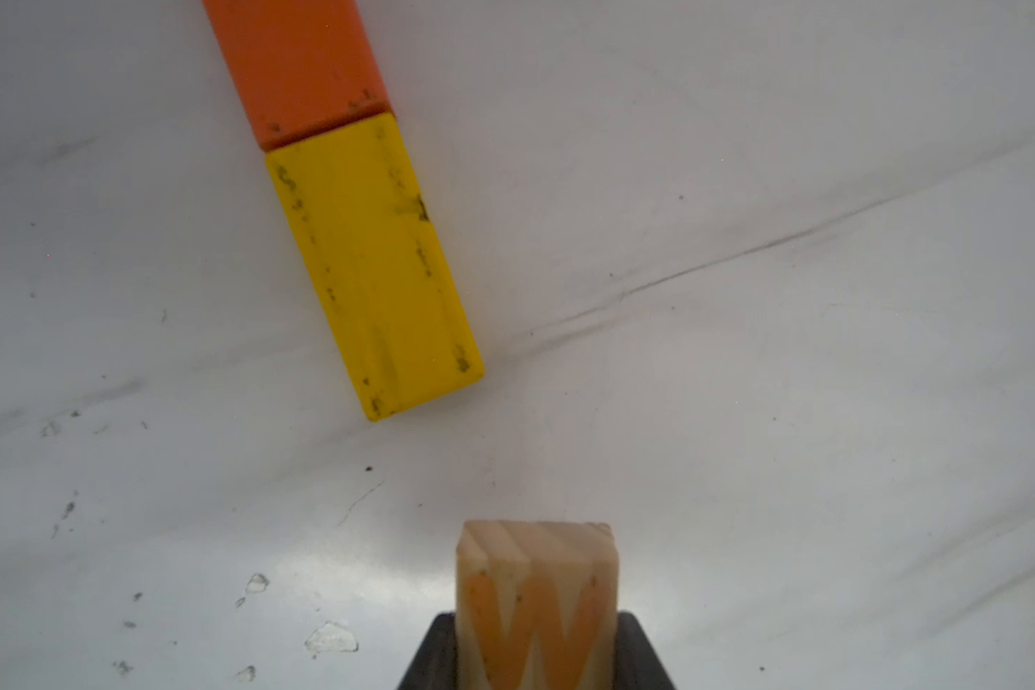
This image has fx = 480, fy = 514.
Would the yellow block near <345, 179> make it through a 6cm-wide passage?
Yes.
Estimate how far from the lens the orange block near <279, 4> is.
9.6cm.
